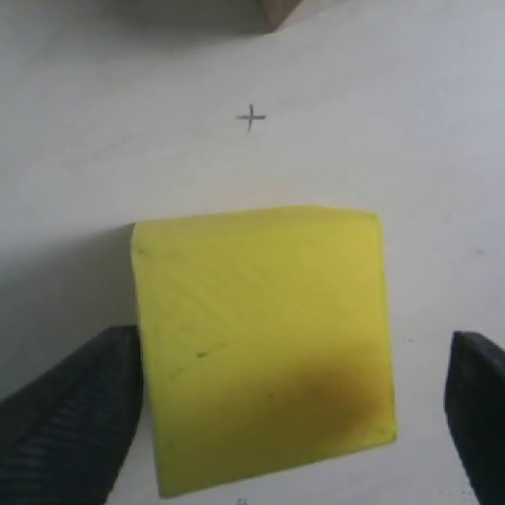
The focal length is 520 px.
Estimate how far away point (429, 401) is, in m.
0.208
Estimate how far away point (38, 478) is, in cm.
7.4
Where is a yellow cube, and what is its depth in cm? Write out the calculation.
Pixel: (263, 316)
Edges: (144, 360), (387, 334)
Apparent size = √((387 − 144)² + (360 − 334)²) = 244 px
True size ≈ 6.0 cm
Distance from the camera = focal length × true size ÷ apparent size = 520 × 6.0 ÷ 244 = 12.8 cm
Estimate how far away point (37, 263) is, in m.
0.163
